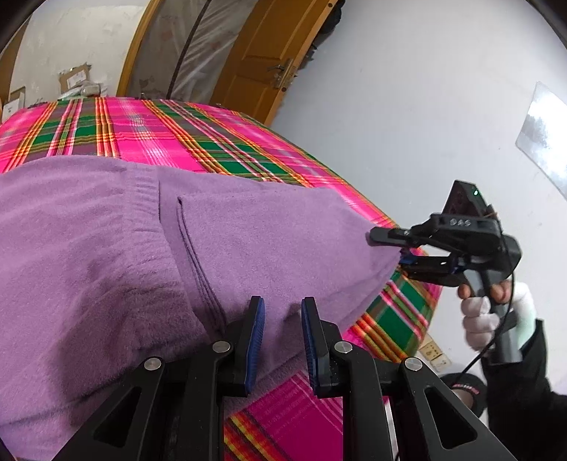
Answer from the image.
Given 30 in, is the plaid bedspread at column 212, row 137 nearer the camera than that?
(A) Yes (B) No
(A)
Given 20 in, is the surface at column 235, row 161 nearer the camera than that?
(A) No (B) Yes
(B)
Given 2 in, is the purple garment at column 228, row 255 nearer the camera than that?
(A) No (B) Yes
(A)
Given 3 in, is the surface at column 289, row 337 nearer the camera than that?
(A) Yes (B) No
(B)
Given 5.8 in, is the surface at column 174, row 273 nearer the camera than that?
(A) No (B) Yes
(B)
Given 10 in, is the surface at column 434, row 101 nearer the camera than that?
(A) Yes (B) No
(B)
Which is the closer of the two, the surface at column 246, row 87 or the surface at column 439, row 115?
(A) the surface at column 439, row 115 (B) the surface at column 246, row 87
(A)
Need depth of the surface at column 116, row 301 from the camera.
(A) 1.7 in (B) 5.1 in (C) 8.9 in (D) 2.9 in
(D)
